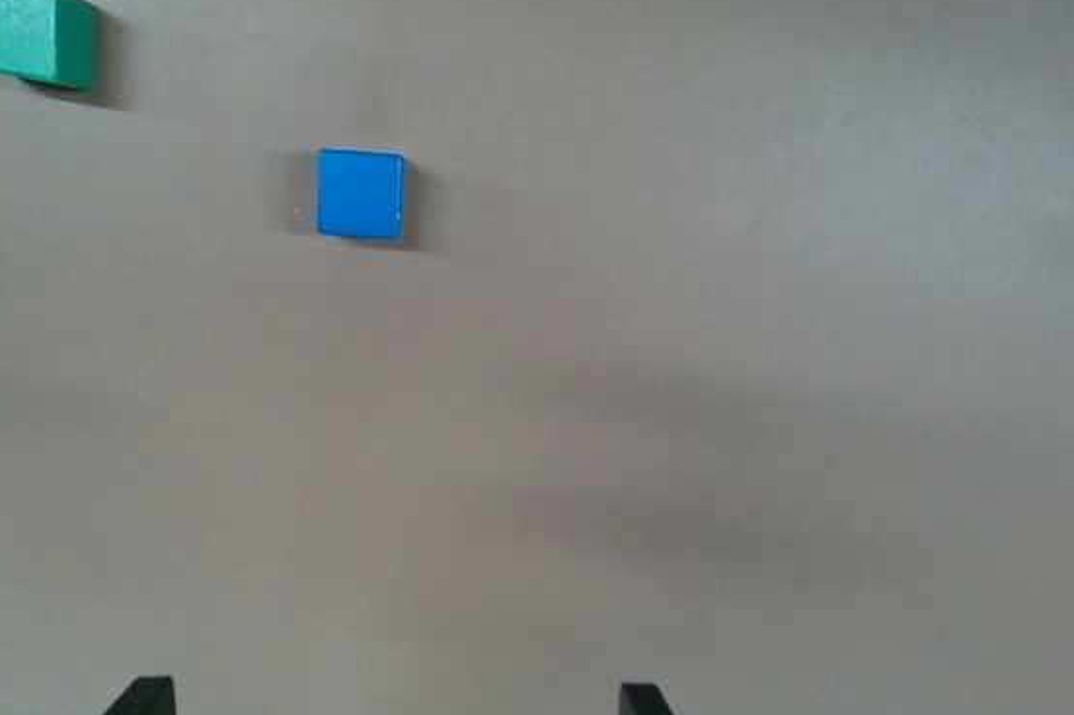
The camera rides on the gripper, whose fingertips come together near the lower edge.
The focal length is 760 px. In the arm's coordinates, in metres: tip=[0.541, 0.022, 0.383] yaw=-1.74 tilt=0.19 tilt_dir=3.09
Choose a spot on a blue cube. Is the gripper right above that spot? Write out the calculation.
Blue cube: at (361, 180)
Going straight down, the gripper lands at: (420, 348)
Gap right in the image ≈ -0.032 m
Gap up in the image ≈ 0.113 m
Image right, in the arm's axes = (cos(yaw), sin(yaw)) = (cos(-1.74), sin(-1.74)) = (-0.168, -0.986)
Image up, in the arm's axes = (-sin(yaw), cos(yaw)) = (0.986, -0.168)
Move = gap right * image right + gap up * image up = -0.032 * (-0.168, -0.986) + 0.113 * (0.986, -0.168) = (0.117, 0.013) m
Target = tip + move = (0.541, 0.022) + (0.117, 0.013) = (0.658, 0.035) m
Length of the move = sqrt(0.117^2 + 0.013^2) = 0.118 m
Lined up (within 0.02 m)? 0.118 >= 0.02, so no
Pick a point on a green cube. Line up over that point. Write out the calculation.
Green cube: at (28, 32)
Going straight down, the gripper lands at: (420, 348)
Gap right in the image ≈ -0.212 m
Gap up in the image ≈ 0.195 m
Image right, in the arm's axes = (cos(yaw), sin(yaw)) = (cos(-1.74), sin(-1.74)) = (-0.168, -0.986)
Image up, in the arm's axes = (-sin(yaw), cos(yaw)) = (0.986, -0.168)
Move = gap right * image right + gap up * image up = -0.212 * (-0.168, -0.986) + 0.195 * (0.986, -0.168) = (0.228, 0.176) m
Target = tip + move = (0.541, 0.022) + (0.228, 0.176) = (0.769, 0.198) m
Length of the move = sqrt(0.228^2 + 0.176^2) = 0.288 m
Lined up to begin with (within 0.02 m)? 0.288 >= 0.02, so no
